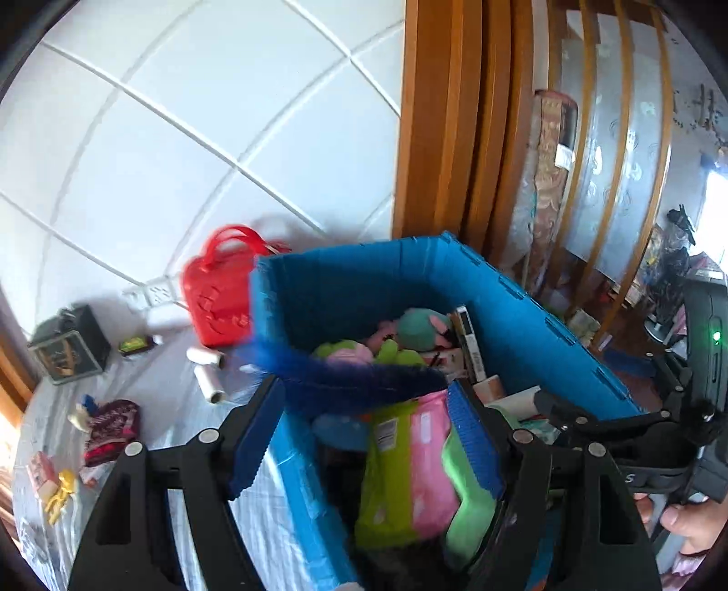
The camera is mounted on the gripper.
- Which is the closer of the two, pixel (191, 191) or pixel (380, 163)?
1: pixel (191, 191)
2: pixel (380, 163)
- 1
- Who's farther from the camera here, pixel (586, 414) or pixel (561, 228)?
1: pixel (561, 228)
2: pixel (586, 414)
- 1
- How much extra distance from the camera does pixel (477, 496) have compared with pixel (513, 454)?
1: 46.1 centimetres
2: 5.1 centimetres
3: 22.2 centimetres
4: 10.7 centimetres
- 4
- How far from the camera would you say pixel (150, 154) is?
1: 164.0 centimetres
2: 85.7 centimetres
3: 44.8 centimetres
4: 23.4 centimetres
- 3
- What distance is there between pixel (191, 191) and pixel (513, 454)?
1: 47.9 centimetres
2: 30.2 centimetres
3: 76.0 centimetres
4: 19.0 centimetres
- 3
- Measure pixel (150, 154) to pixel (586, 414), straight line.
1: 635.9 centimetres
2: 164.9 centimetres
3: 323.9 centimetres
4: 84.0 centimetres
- 4
